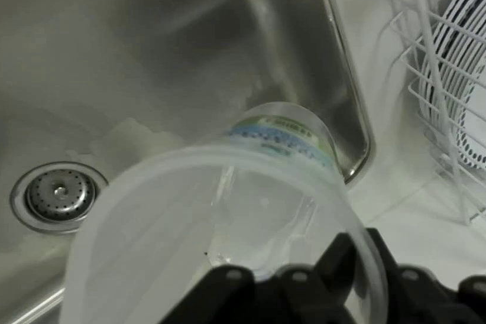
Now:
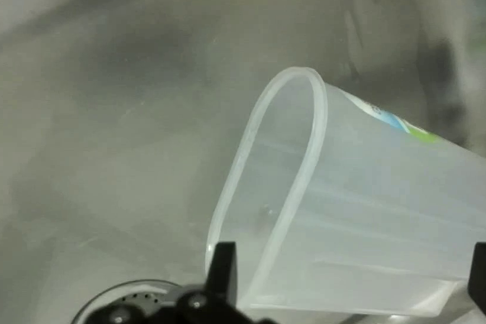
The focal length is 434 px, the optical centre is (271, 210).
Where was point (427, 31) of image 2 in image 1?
out of view
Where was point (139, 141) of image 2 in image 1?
[17, 72]
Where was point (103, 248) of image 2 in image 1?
[15, 144]
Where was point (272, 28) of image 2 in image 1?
out of view
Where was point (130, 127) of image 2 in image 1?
[7, 64]
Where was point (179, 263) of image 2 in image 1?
[73, 147]
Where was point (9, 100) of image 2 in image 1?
out of view
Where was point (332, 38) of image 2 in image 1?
out of view
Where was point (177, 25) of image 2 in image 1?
out of view
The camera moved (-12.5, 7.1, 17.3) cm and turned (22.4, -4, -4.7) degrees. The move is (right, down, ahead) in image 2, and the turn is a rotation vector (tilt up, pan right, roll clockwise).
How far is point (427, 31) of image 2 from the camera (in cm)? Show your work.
Match in image 1: out of view, so can't triangulate
Depth ~ 33.5 cm
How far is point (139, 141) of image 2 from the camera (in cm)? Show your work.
Match in image 1: (17, 72)
Lens distortion: small
With the camera's turn undone = (17, 72) rotated by (-22.4, 4, 4.7) degrees = (72, 230)
Shift in y = 230 - 141 = 89 px
Pixels from centre = 230 - 210 = 20 px
Depth = (focal length * move down - pixels from centre * move ahead) / shift = (434 * 7.1 - 20 * 17.3) / 89 = (3081.4 - 346) / 89 = 2735.4 / 89 = 30.7 cm
